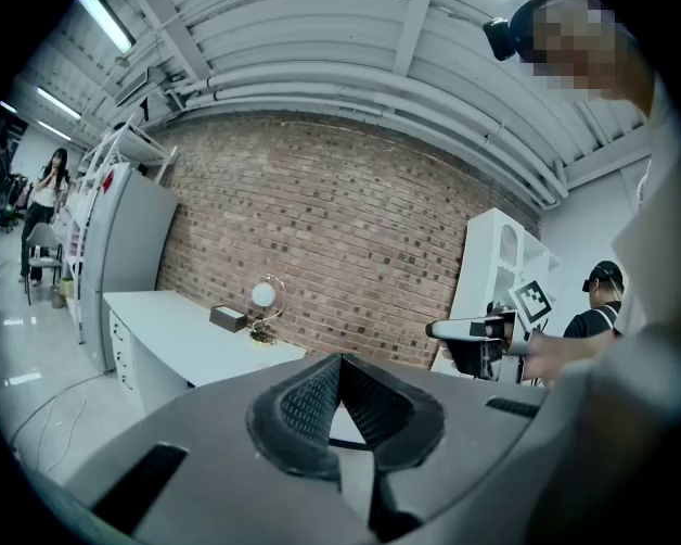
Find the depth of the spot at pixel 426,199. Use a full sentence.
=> The spot at pixel 426,199 sits 1.060 m from the camera.
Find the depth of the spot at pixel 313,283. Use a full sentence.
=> The spot at pixel 313,283 sits 1.021 m from the camera.
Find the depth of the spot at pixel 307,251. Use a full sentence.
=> The spot at pixel 307,251 sits 1.030 m from the camera.
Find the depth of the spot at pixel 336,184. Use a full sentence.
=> The spot at pixel 336,184 sits 1.054 m from the camera.
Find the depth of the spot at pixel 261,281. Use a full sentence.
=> The spot at pixel 261,281 sits 1.018 m from the camera.
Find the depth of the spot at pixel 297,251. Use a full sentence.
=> The spot at pixel 297,251 sits 1.030 m from the camera.
